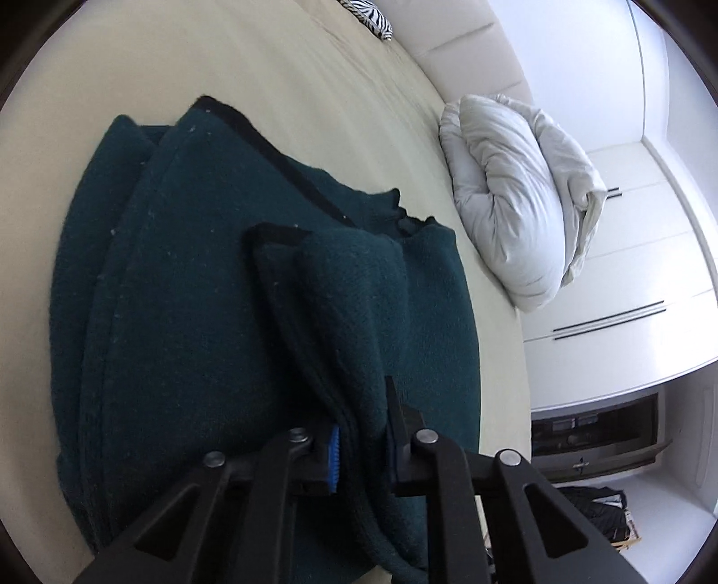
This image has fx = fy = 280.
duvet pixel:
516,202
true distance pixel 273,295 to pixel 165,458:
7 cm
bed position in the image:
278,86
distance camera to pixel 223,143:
10 cm
